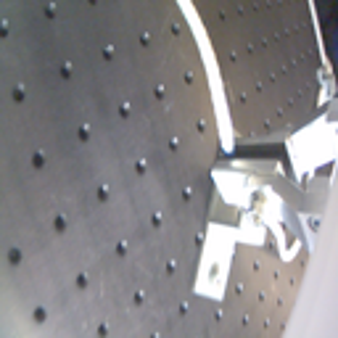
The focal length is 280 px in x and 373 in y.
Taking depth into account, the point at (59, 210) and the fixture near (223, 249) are 11.0 centimeters apart.
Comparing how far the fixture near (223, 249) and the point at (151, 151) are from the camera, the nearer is the point at (151, 151).
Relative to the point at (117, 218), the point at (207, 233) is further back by 3.5 centimeters.
